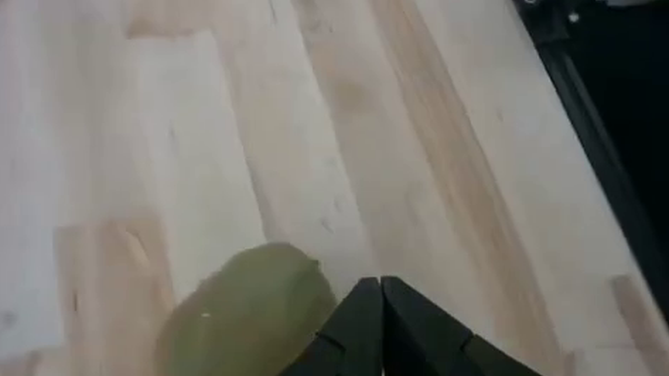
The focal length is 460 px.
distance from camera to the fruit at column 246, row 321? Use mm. 179 millimetres
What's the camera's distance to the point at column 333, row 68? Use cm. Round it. 25 centimetres
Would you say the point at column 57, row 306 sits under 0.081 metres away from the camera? no
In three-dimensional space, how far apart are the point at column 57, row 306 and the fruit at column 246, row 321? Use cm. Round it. 8 centimetres
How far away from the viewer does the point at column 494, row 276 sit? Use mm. 221 millimetres
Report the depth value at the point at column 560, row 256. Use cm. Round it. 23 centimetres
